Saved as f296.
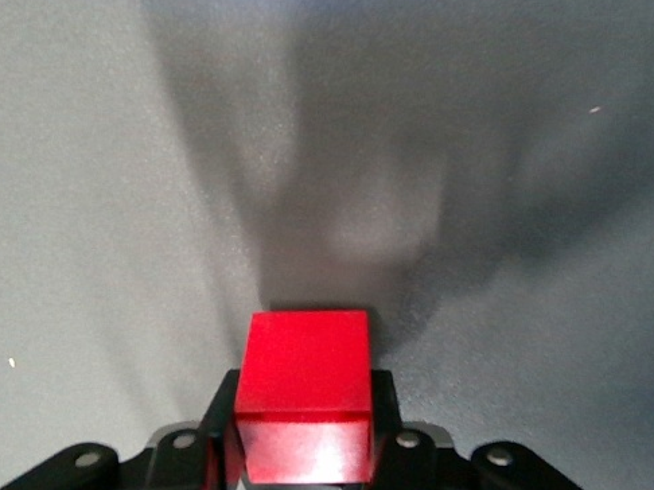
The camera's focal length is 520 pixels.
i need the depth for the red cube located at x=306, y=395 13.5 cm
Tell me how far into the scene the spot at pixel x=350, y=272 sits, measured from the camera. 15.5 cm
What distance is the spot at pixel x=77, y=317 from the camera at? 17.8 cm
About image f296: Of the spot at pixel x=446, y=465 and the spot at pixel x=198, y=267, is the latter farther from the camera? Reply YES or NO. YES
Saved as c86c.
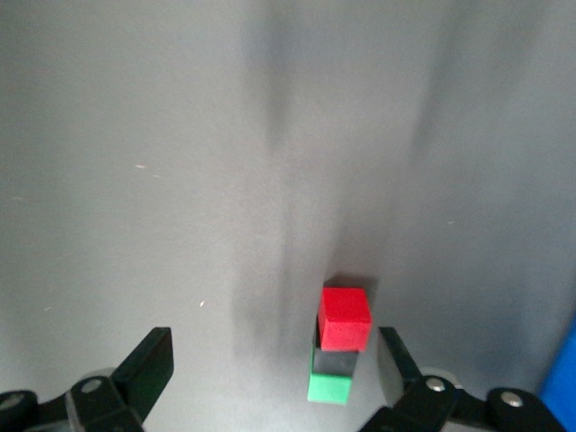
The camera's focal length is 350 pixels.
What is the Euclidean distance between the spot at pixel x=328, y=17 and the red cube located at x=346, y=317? 20.0 cm
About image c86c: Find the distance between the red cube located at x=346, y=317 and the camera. 25.9 cm
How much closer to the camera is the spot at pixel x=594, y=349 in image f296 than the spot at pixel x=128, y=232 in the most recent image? 11.7 cm
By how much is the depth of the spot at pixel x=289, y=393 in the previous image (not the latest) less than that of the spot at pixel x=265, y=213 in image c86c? 13.0 cm
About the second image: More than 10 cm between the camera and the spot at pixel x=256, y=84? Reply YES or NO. YES
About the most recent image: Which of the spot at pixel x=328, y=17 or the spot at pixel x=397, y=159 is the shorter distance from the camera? The spot at pixel x=328, y=17
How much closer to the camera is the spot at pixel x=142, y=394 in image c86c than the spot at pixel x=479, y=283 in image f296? 3.0 cm
